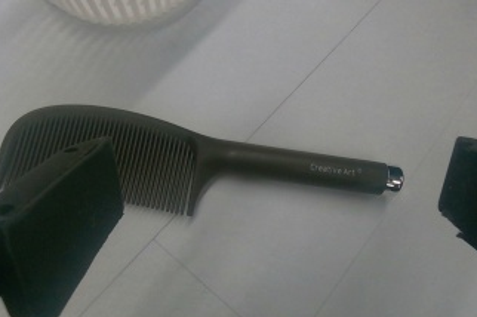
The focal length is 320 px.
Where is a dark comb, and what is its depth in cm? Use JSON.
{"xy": [169, 159], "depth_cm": 17.6}
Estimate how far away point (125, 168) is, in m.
0.17
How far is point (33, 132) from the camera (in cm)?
17.3
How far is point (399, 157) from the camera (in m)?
0.20
